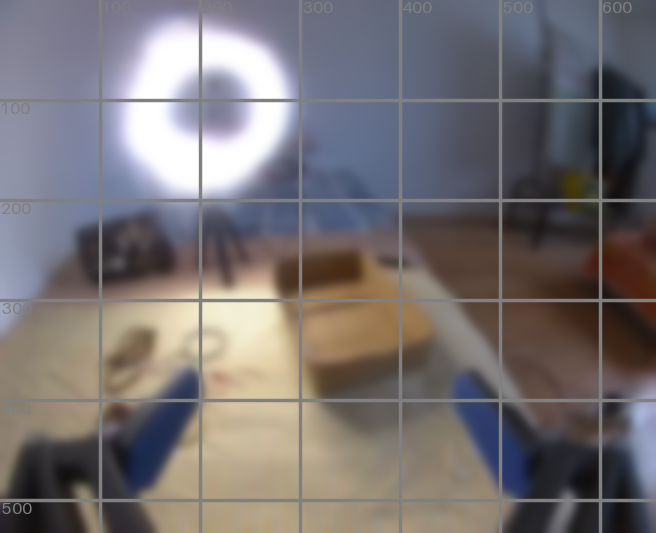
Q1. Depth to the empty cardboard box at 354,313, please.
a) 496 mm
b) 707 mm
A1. a

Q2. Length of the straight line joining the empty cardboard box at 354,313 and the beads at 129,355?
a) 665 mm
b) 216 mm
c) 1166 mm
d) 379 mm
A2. d

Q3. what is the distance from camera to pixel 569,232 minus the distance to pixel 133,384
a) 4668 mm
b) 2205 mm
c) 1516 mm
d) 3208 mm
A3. c

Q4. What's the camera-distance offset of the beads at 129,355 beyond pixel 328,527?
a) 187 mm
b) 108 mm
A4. a

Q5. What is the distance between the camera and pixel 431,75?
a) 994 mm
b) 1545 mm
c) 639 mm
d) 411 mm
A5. b

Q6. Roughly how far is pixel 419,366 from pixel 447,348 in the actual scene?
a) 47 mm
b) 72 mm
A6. b

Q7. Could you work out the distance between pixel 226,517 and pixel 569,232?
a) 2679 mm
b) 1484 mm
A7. a

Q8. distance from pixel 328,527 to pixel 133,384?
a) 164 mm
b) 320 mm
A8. b

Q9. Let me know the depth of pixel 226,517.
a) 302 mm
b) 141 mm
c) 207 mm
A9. c

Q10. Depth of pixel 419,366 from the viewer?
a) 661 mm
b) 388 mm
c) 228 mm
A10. b

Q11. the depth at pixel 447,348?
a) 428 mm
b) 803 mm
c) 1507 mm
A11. a

